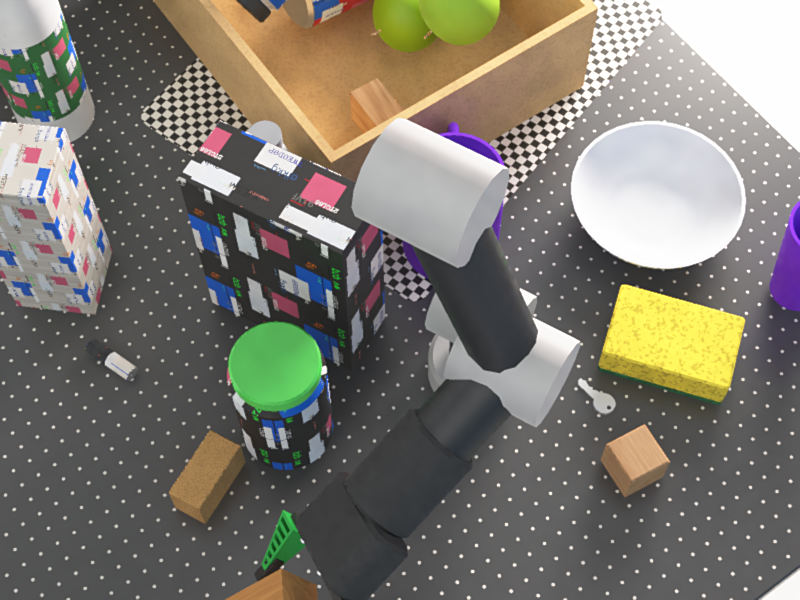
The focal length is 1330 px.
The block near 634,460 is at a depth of 43.9in.
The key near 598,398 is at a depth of 46.5in.
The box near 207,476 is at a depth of 43.7in.
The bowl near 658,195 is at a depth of 50.4in.
